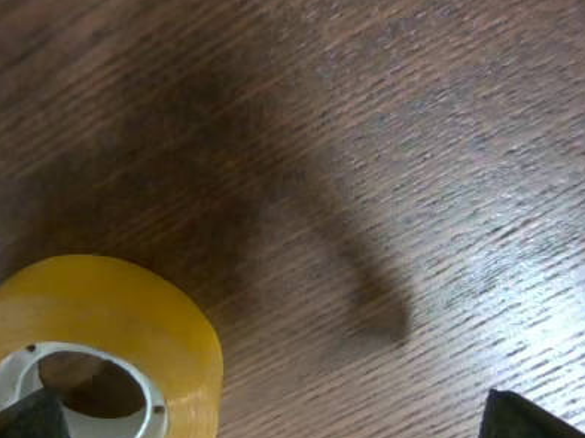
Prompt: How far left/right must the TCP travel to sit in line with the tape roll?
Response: 1.4 in left

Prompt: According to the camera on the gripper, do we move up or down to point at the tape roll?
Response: up

